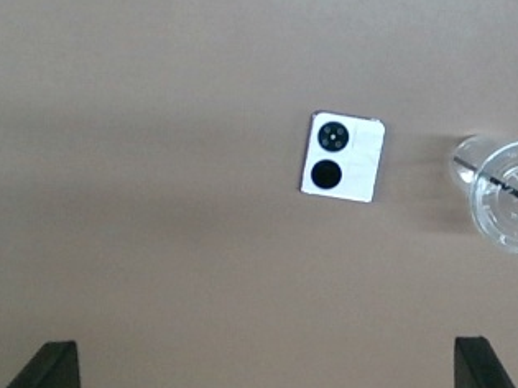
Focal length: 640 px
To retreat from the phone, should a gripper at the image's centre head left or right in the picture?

Left

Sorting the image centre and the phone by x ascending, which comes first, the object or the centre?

The centre

